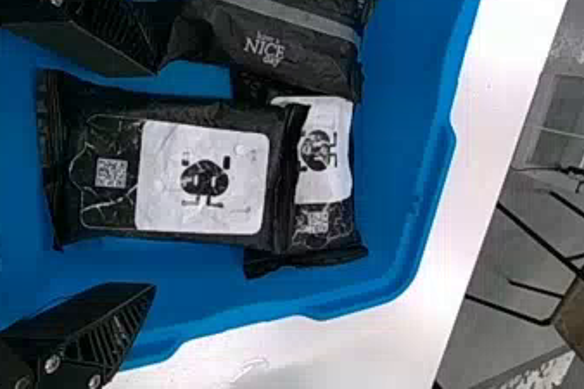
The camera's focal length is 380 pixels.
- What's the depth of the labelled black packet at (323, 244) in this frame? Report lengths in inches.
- 9.4 in
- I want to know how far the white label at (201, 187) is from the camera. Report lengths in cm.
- 19.7 cm
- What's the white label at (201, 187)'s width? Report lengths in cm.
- 6.5 cm
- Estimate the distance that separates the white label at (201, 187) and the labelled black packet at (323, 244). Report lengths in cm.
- 8.9 cm
